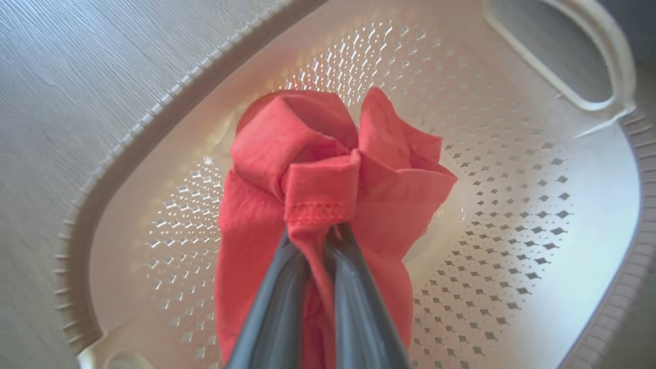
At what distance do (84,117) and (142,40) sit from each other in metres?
0.118

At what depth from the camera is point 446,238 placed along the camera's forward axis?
0.253 meters

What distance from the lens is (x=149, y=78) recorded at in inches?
11.81

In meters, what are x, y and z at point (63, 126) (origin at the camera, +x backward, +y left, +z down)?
(-0.286, 0.312, -0.061)

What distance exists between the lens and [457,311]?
7.73 inches

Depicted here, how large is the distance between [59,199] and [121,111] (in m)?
0.120

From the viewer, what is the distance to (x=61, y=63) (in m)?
0.298

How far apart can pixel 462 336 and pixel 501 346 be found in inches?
1.13

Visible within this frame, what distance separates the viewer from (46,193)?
0.894 ft

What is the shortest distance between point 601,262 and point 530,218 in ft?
0.184

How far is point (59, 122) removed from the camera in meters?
0.286

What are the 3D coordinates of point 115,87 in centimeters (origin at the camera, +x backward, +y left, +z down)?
(-29.6, 25.5, -10.9)

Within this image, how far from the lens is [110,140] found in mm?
286

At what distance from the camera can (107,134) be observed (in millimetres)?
287

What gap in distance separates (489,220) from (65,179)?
45.0cm

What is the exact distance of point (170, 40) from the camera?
309 millimetres

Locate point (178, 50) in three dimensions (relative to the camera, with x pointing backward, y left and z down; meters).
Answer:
(-0.308, 0.183, -0.159)

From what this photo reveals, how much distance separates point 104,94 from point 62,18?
135mm
